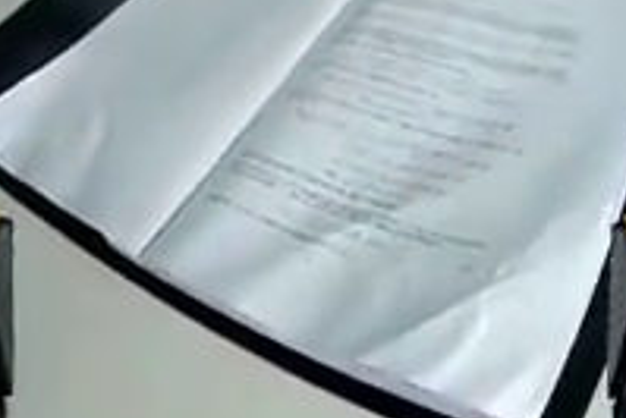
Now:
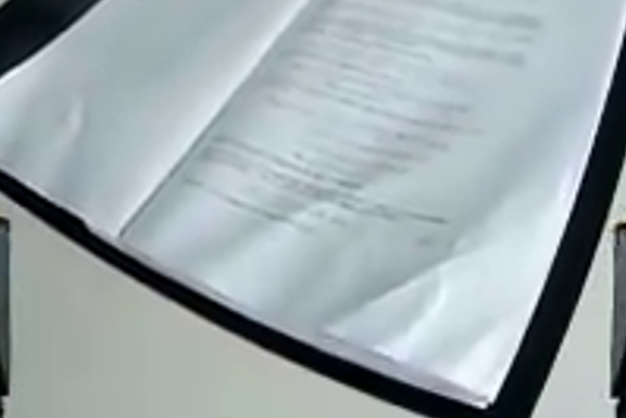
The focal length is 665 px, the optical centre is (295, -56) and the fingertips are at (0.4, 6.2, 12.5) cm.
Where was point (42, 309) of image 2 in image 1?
[57, 323]
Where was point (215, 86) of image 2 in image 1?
[243, 97]
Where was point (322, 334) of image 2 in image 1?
[357, 363]
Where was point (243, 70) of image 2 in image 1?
[273, 81]
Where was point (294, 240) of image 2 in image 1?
[327, 263]
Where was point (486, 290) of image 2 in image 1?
[526, 319]
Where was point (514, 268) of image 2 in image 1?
[555, 296]
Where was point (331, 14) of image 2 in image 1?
[364, 23]
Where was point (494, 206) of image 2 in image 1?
[536, 230]
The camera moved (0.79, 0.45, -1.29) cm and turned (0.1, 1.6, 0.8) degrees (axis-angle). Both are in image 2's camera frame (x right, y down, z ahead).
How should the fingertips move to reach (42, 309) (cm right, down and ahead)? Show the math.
Match in image 1: (57, 323)
Lens distortion: too large to triangulate
Depth by eye ≈ 26.5 cm
Right of the camera ≈ -12.0 cm
Down from the camera ≈ 17.4 cm
Offset = (right, down, depth) − fingertips = (-12.0, 17.4, 26.5) − (0.4, 6.2, 12.5) = (-12.4, 11.2, 14.0) cm
Between the fingers? no
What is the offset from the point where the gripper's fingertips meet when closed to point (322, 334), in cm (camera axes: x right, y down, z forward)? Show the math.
Match in image 1: (357, 363)
Lens distortion: too large to triangulate
Depth by eye ≈ 21.9 cm
Right of the camera ≈ 1.0 cm
Down from the camera ≈ 14.7 cm
Offset = (right, down, depth) − fingertips = (1.0, 14.7, 21.9) − (0.4, 6.2, 12.5) = (0.6, 8.5, 9.4) cm
Between the fingers? no
